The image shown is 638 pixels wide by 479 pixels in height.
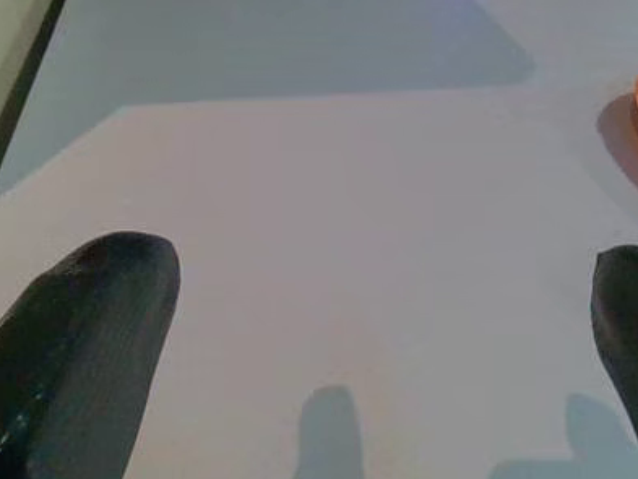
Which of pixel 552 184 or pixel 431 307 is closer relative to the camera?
pixel 431 307

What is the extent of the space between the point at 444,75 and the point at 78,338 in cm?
35.4

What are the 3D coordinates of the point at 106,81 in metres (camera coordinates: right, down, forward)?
(-0.123, -0.091, 0.385)

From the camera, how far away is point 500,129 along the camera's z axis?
343mm

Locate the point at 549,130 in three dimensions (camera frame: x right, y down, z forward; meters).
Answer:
(0.120, -0.056, 0.341)

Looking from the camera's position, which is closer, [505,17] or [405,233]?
[405,233]

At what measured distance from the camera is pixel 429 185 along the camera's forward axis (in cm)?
30.4

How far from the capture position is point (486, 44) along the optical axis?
1.405 ft

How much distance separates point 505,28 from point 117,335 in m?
0.429

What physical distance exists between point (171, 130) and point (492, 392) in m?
0.212

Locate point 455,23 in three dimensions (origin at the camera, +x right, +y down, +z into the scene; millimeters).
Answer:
(96, -151, 456)

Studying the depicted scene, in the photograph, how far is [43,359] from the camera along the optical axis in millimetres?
66

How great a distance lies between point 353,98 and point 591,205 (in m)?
0.143

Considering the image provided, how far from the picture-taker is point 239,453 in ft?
0.650

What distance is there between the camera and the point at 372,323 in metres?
0.237

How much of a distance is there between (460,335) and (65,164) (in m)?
0.202

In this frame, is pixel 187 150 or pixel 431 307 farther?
pixel 187 150

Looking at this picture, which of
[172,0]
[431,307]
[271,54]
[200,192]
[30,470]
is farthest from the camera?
[172,0]

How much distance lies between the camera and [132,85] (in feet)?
1.253

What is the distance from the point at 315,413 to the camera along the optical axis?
0.209 metres

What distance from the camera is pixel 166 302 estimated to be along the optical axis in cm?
9.8

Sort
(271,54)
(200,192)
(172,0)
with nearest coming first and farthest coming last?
(200,192) → (271,54) → (172,0)

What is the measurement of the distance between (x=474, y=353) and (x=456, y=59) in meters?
0.240
